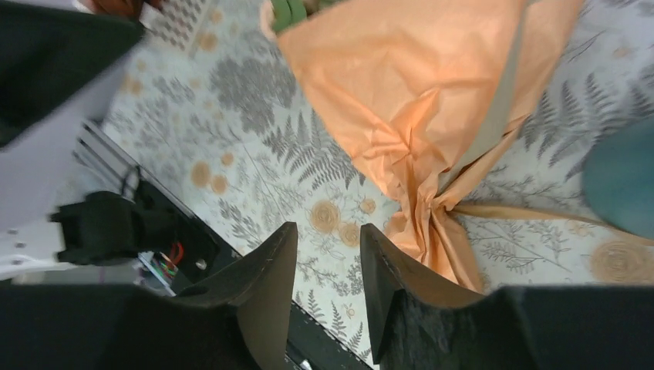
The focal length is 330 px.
**Quick check: width of the flower at 325,215?
A. 3.9 centimeters B. 2.0 centimeters**
A.

**Please tell me whether the crinkled peach paper at 423,72 or the flower at 325,215 is farther from the camera.
A. the flower B. the crinkled peach paper**
A.

